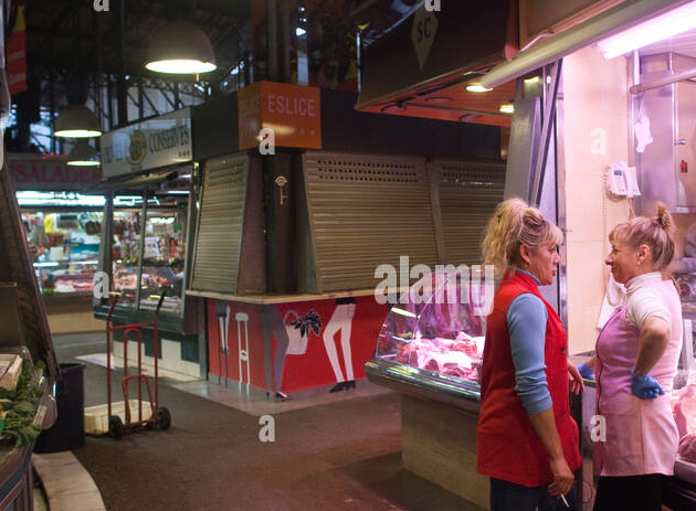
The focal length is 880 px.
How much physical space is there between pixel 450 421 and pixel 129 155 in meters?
8.91

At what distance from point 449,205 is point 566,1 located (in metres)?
6.34

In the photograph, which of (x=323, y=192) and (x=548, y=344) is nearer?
(x=548, y=344)

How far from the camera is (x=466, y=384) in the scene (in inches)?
231

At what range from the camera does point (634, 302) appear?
363cm

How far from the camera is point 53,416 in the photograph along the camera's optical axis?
5.05m

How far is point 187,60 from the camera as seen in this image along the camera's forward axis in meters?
10.1

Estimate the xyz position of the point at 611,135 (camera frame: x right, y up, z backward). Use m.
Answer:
(1.91, 0.87, -6.30)

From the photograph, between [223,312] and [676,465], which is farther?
[223,312]

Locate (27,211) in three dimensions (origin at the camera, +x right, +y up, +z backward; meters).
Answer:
(-7.37, 0.96, -21.32)

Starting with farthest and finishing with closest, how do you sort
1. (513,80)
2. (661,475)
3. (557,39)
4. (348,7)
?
(348,7) > (513,80) > (557,39) > (661,475)

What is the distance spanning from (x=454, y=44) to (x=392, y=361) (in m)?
2.44

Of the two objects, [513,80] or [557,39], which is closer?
[557,39]

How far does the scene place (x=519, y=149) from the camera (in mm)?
6144

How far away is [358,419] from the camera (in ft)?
29.2

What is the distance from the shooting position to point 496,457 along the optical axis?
11.7ft

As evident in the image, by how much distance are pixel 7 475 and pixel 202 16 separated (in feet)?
64.5

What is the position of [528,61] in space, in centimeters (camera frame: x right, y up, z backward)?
(116, 124, -564)

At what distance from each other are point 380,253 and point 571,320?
519 cm

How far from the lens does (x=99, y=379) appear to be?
475 inches

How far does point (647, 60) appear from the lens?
21.4 ft

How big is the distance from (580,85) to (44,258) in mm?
18480

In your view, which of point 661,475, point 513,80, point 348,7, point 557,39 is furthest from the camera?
point 348,7
